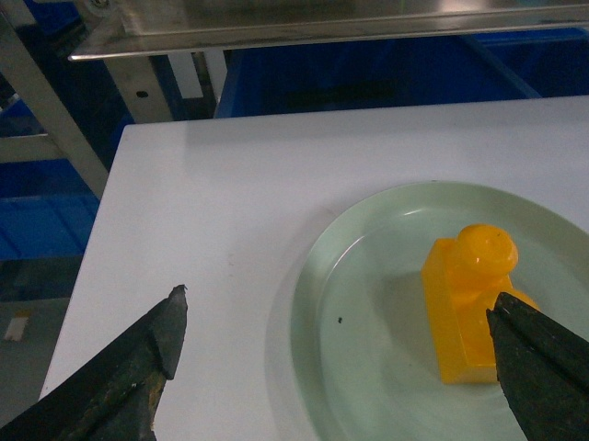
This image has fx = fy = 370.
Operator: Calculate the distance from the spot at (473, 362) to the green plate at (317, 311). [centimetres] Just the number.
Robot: 8
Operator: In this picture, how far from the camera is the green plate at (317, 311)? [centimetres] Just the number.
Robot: 20
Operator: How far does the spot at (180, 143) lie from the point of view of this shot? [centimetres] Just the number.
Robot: 30
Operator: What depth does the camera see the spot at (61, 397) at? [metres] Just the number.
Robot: 0.07
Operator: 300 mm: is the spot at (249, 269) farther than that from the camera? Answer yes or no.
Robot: No.
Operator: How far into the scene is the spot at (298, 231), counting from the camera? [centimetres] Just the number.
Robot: 24
